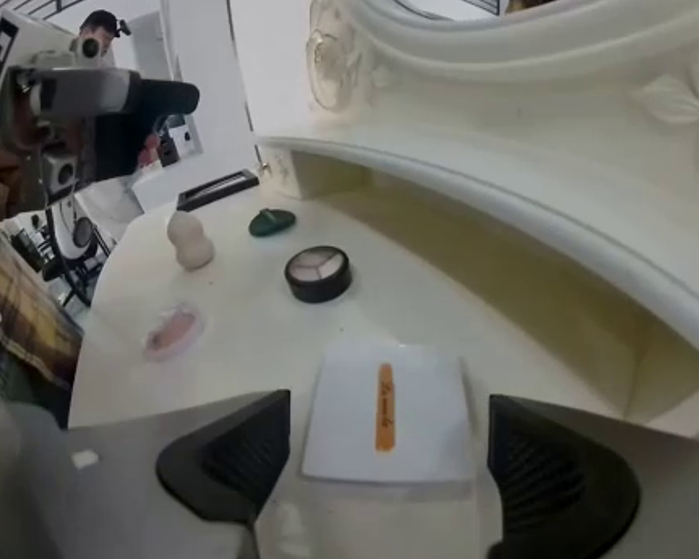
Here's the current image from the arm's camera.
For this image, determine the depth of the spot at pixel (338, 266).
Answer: 17.9 centimeters
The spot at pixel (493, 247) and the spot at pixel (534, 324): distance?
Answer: 9.0 centimeters
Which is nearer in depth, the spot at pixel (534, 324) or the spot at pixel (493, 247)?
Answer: the spot at pixel (534, 324)
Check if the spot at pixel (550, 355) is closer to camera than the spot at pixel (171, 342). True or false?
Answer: true
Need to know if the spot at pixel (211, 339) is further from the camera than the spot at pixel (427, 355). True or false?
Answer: true
